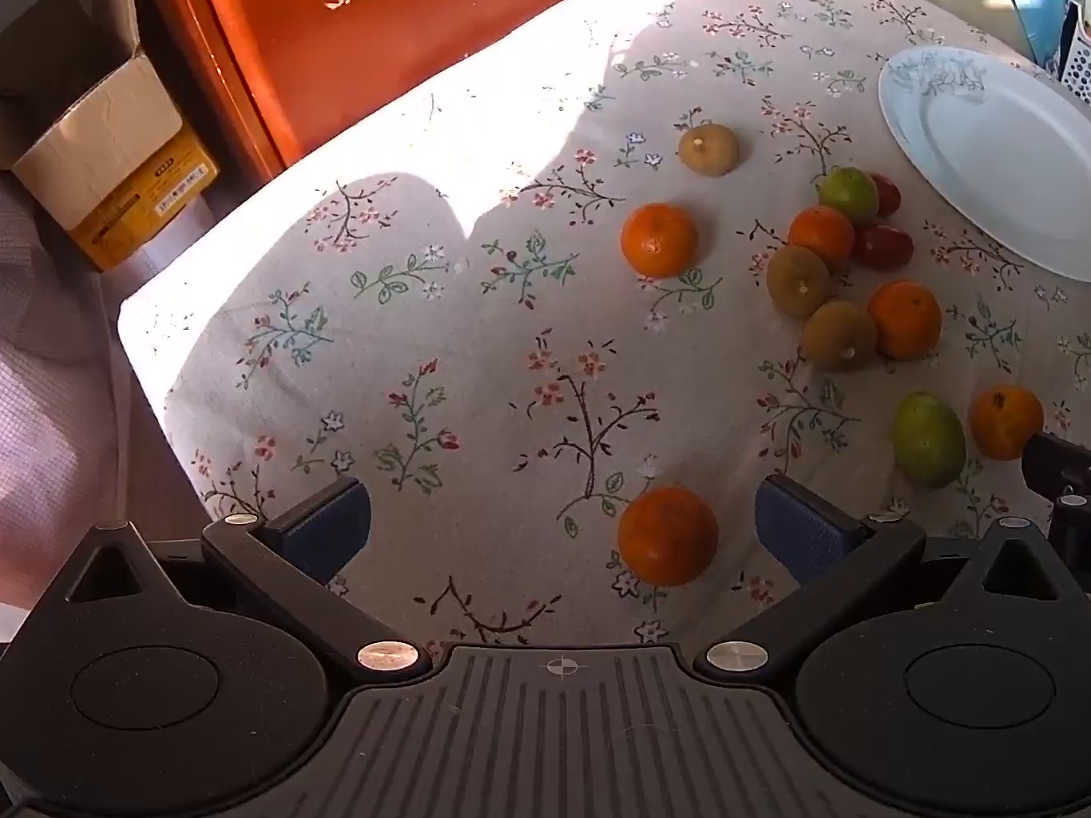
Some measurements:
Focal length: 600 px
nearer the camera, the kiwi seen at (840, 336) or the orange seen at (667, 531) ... orange
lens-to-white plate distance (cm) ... 27.9
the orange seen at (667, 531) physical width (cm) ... 3.0
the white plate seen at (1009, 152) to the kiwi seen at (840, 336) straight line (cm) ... 21.9
